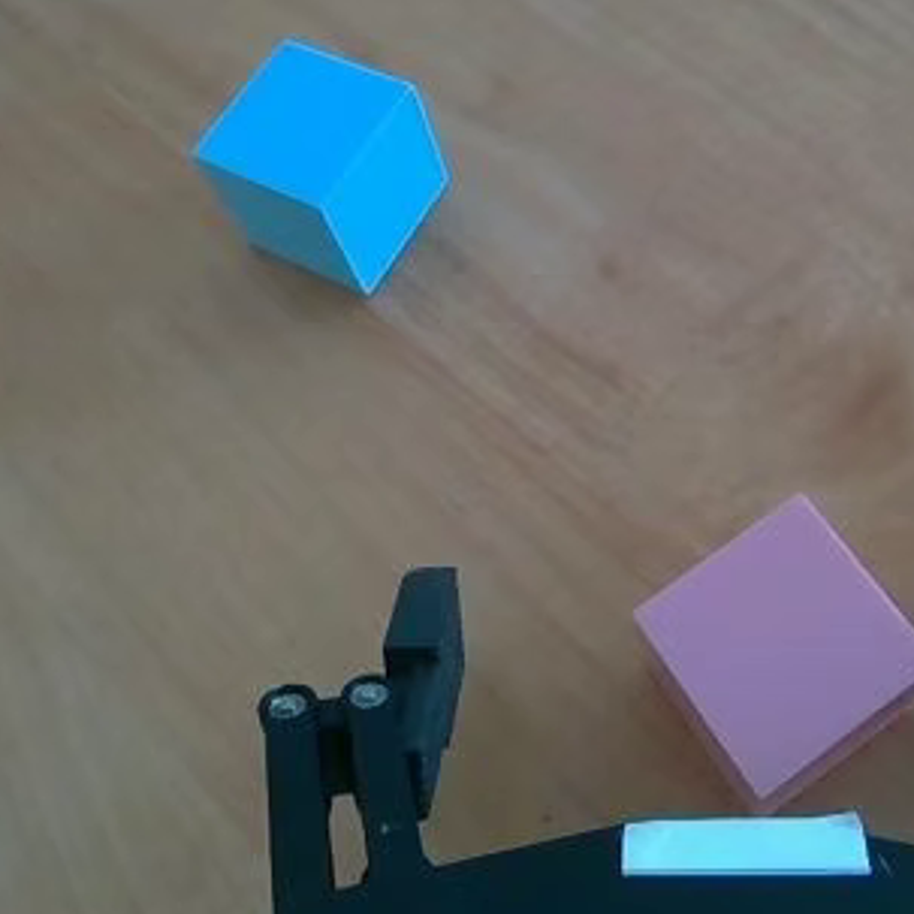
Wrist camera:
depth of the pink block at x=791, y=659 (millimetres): 159
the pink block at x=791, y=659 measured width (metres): 0.031
